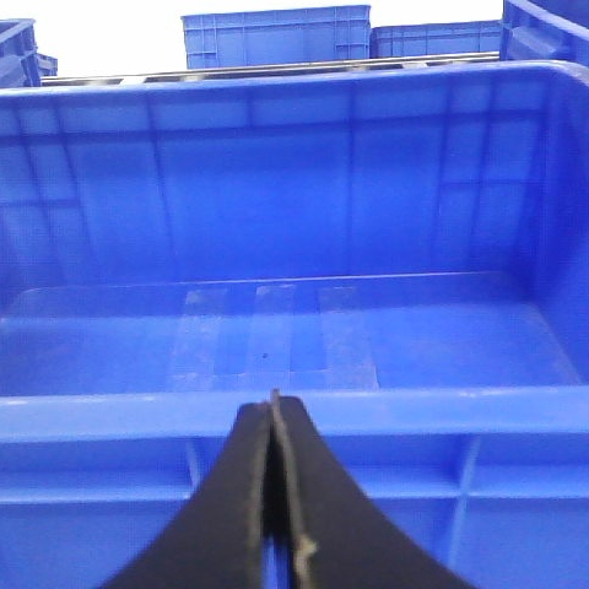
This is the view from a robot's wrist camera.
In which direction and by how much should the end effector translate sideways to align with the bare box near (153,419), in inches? 1.1 in to the left
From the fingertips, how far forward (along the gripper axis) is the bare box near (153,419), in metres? Approximately 0.029 m
